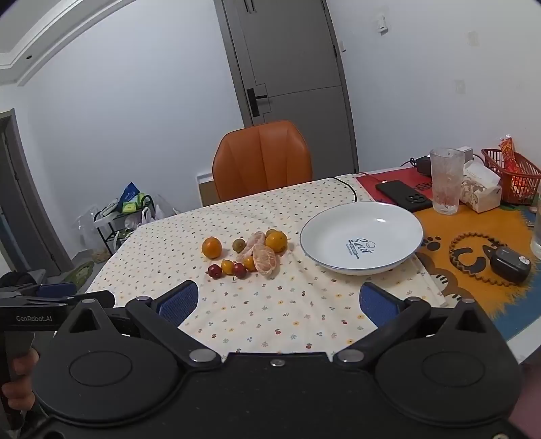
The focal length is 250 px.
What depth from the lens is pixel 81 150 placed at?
1844 mm

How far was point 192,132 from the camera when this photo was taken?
6.317 feet

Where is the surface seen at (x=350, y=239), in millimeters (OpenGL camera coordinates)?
(131, -29, -443)

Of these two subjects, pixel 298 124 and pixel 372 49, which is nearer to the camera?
pixel 372 49

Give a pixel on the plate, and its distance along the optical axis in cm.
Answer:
[325, 230], 46.6 cm

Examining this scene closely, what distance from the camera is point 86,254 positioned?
2.313 meters

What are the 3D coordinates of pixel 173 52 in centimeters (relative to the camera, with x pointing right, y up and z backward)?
(-85.3, 140.2, -159.1)

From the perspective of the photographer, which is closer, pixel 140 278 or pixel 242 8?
pixel 140 278

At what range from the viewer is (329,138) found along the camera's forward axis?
2027mm

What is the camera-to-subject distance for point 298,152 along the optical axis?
110.8cm

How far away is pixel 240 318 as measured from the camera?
1.110ft

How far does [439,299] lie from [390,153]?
4.449ft

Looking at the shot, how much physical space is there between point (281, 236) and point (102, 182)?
2363mm

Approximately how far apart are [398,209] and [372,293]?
1.196 ft

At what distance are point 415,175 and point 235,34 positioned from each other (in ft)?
5.900

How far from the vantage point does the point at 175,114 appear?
72.45 inches

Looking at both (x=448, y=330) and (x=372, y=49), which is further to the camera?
(x=372, y=49)

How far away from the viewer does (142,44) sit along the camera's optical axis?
1.507 m
